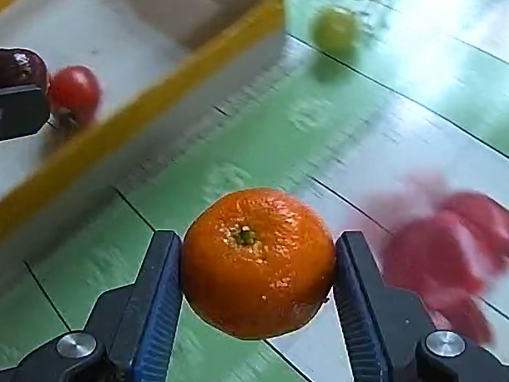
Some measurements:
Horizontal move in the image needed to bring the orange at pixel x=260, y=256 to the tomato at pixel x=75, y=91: left.
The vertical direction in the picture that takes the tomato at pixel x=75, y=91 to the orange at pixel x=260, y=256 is down.
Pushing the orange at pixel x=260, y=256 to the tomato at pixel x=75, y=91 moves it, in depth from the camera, farther
